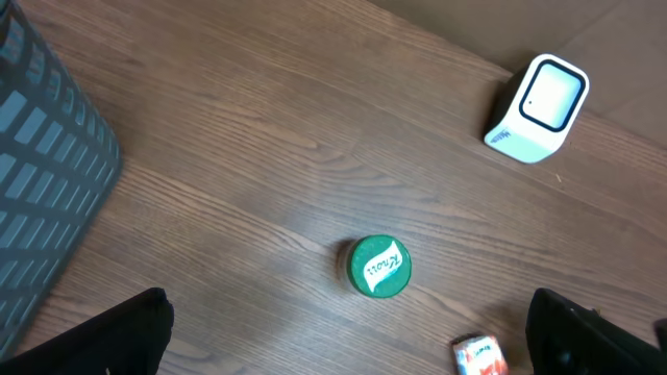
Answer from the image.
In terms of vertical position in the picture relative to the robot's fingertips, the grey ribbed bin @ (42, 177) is further up.
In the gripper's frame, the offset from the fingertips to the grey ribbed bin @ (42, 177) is 22.2cm left, 3.3cm down and 16.1cm forward.
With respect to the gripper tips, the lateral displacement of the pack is 17.7cm right.
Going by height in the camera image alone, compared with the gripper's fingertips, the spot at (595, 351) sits lower.
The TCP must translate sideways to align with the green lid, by 4.5cm right.
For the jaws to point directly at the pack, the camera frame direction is down.
